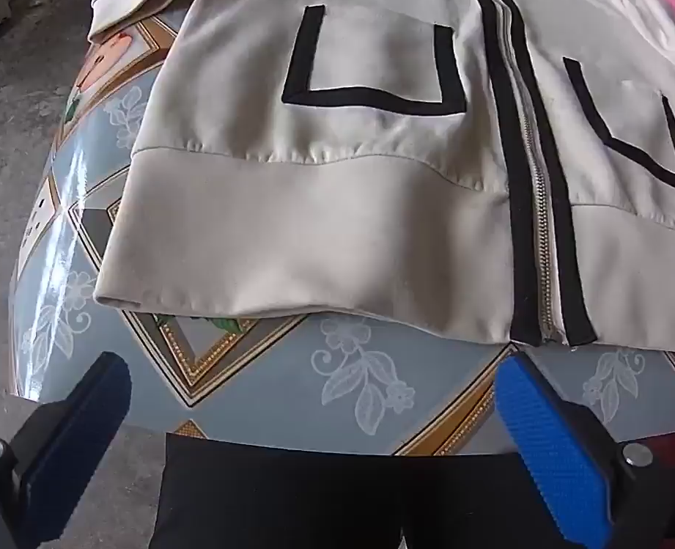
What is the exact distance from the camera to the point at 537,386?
9.7 cm

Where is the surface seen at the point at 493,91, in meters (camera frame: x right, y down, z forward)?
(0.109, -0.123, 0.278)

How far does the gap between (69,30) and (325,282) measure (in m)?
1.34

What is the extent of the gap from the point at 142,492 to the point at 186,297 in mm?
540

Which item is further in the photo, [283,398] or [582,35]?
[582,35]

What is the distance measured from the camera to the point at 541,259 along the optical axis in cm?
21.6

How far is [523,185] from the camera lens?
9.35 inches

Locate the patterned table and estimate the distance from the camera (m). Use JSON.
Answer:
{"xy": [234, 387], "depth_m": 0.188}

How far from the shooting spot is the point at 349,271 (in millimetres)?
185

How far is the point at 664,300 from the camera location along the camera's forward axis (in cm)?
21.4

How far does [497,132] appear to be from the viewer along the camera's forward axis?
10.16 inches

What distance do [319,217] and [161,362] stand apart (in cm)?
9.8

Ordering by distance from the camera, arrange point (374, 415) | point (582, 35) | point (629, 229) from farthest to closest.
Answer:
point (582, 35), point (629, 229), point (374, 415)

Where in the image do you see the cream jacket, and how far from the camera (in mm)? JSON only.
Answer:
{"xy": [381, 152], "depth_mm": 223}

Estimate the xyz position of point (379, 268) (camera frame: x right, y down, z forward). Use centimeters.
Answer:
(1.7, -0.2, 18.7)

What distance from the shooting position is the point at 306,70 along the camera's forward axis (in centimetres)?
26.2

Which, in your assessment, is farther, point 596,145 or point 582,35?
point 582,35

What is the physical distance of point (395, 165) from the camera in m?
0.22

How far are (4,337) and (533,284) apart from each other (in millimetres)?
805
